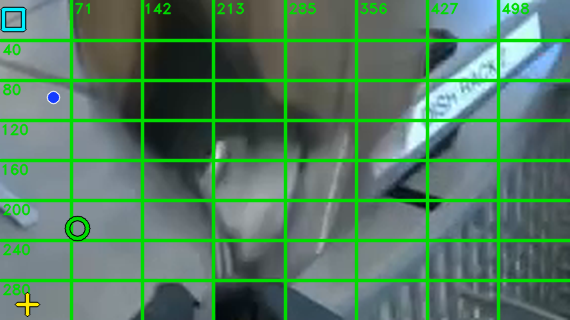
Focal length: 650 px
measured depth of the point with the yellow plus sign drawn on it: 2.00 m.
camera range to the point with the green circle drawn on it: 2.33 m.
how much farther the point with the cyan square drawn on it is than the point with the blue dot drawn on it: 1.37 m.
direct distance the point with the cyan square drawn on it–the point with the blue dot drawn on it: 1.76 m.
